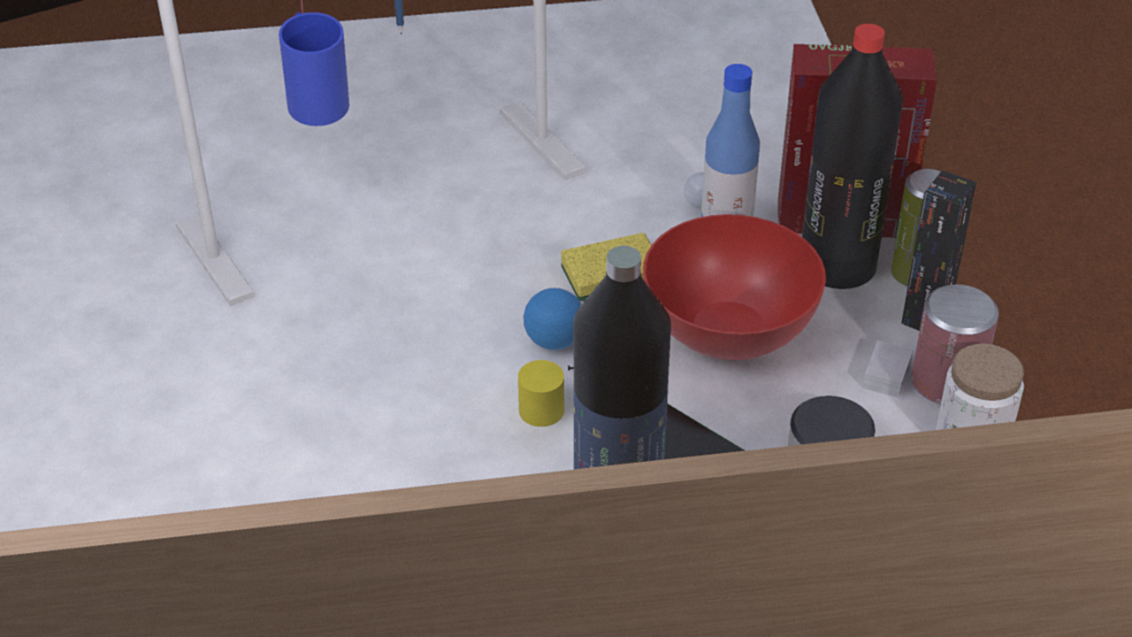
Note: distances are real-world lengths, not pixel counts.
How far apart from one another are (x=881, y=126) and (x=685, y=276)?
276mm

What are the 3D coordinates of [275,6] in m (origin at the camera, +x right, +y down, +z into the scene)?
(-0.683, -0.733, 3.994)

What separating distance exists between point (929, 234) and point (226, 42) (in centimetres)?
101.7

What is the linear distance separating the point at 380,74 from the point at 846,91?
2.346 ft

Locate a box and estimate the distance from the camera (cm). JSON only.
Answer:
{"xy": [938, 241], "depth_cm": 176.6}

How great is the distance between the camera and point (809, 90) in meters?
1.84

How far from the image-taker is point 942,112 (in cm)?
367.1

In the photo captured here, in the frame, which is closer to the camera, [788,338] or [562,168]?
[788,338]

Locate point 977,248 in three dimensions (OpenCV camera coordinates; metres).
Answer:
(0.809, -0.138, 3.339)

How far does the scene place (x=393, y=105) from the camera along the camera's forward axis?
2.17 meters

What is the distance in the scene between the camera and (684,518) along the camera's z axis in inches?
44.47

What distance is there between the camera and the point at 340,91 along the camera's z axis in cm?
182.1

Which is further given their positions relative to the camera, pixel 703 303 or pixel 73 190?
pixel 73 190

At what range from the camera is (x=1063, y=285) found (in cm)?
325.8

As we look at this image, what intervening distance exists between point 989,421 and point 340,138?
35.15 inches

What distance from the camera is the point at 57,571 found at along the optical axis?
42.42 inches

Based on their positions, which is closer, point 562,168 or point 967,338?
point 967,338

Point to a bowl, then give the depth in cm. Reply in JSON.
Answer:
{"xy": [735, 284], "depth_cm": 189.3}

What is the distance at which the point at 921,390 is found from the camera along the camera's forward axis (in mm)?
1773
